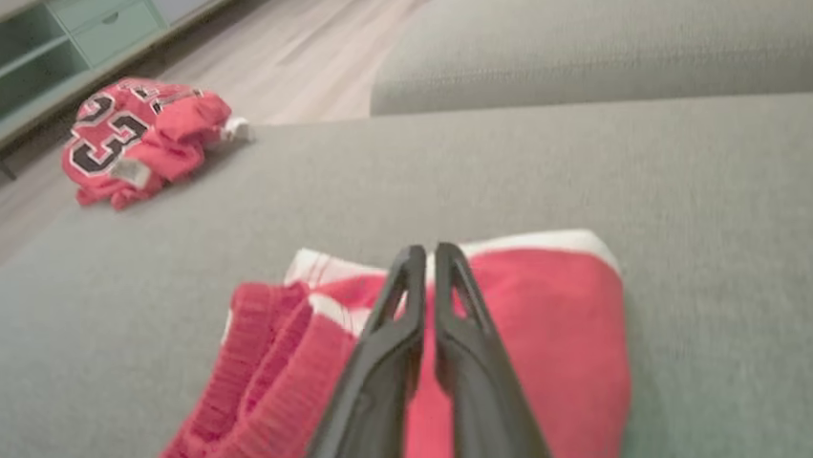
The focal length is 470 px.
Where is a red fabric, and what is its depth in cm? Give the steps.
Pixel: (145, 137)
Endpoints: (66, 173), (218, 97)
Apparent size = √((218 − 66)² + (173 − 97)²) = 170 px
Physical size ≈ 16.6 cm
Depth = focal length × physical size / apparent size = 470 × 16.6 / 170 = 45.9 cm
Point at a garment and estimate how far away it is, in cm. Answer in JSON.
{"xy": [545, 272], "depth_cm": 16.0}
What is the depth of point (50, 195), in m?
1.51
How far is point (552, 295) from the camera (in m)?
0.15
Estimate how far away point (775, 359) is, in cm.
16.9
